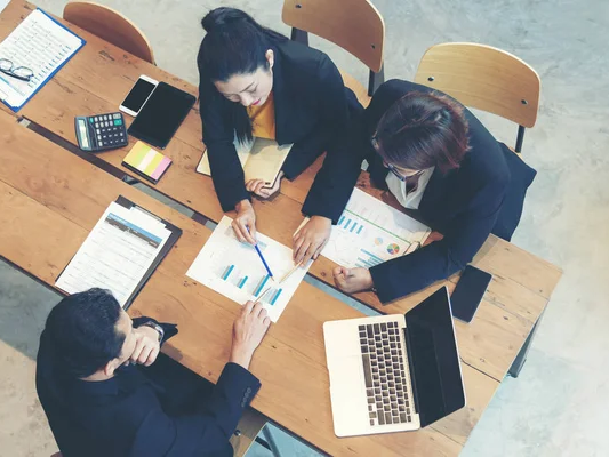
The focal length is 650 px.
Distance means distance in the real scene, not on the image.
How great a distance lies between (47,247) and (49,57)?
73 centimetres

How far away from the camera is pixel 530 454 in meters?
2.61

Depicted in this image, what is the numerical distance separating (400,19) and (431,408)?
2.27 m

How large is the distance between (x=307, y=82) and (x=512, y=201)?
2.62 feet

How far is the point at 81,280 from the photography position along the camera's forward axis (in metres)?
2.00

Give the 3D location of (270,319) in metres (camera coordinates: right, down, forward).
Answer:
(-0.10, 0.27, 1.94)

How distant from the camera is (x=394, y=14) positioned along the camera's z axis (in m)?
3.39

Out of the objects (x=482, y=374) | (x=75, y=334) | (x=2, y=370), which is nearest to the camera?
(x=75, y=334)

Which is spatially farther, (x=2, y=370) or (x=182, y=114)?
(x=2, y=370)

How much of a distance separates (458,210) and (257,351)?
2.36 feet

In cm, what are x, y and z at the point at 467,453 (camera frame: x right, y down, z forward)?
(66, 90, 262)

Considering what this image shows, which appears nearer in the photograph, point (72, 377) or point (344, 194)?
point (72, 377)

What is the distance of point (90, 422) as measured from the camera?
1.64 m

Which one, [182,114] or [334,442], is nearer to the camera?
[334,442]

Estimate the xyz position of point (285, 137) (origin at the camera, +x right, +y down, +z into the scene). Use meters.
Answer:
(-0.06, -0.30, 2.15)

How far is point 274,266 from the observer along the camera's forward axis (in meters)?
2.02

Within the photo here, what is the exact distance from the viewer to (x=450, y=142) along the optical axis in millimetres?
1690

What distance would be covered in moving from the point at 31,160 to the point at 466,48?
1514mm

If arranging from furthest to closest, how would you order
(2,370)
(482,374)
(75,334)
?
(2,370)
(482,374)
(75,334)

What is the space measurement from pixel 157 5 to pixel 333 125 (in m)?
1.76

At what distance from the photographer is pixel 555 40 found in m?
3.32

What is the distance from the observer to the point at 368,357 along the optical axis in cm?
189

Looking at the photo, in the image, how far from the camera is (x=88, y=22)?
2400 mm
